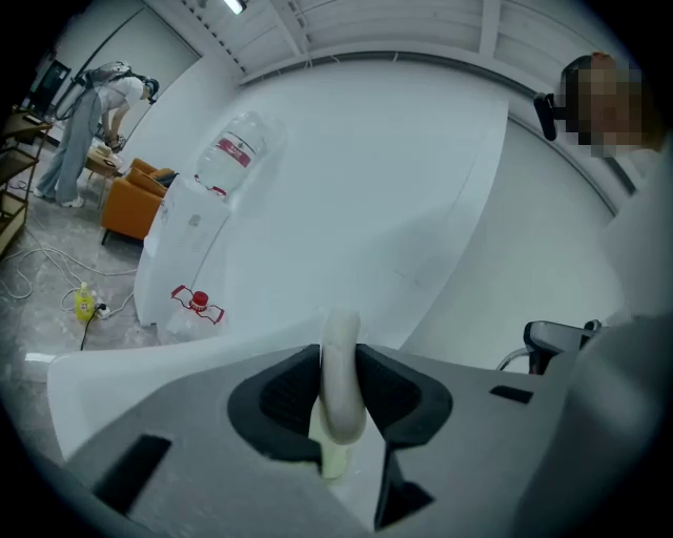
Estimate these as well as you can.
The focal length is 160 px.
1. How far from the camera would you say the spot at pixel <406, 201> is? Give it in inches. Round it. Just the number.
19
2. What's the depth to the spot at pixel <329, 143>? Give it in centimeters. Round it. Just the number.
65
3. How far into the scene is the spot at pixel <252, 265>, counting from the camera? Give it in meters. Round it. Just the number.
0.63
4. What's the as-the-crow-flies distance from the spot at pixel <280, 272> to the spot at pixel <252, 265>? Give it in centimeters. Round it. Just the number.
16
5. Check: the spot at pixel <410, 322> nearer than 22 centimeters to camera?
nope
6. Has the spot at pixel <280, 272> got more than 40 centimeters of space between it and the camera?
yep
